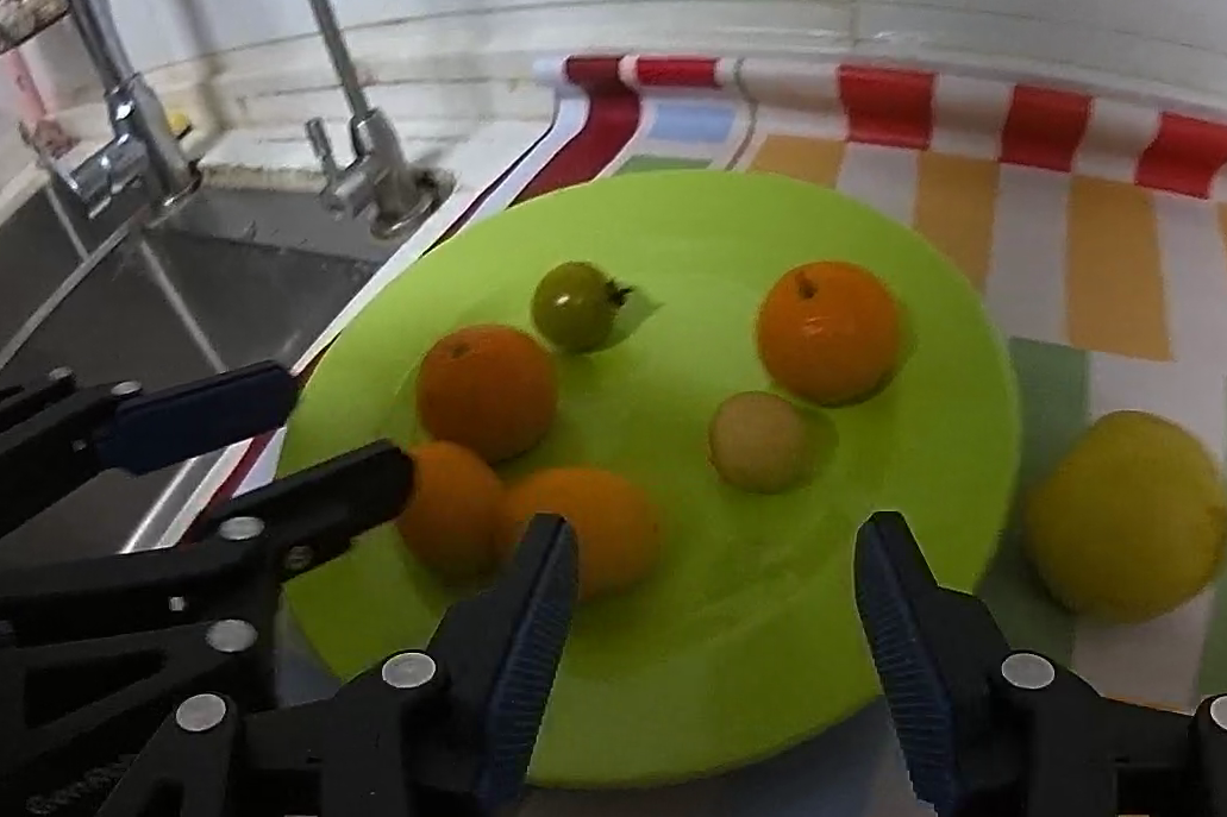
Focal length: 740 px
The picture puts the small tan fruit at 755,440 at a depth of 18.5 cm.
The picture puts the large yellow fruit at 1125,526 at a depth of 13.4 cm.
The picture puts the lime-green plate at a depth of 15.5 cm.
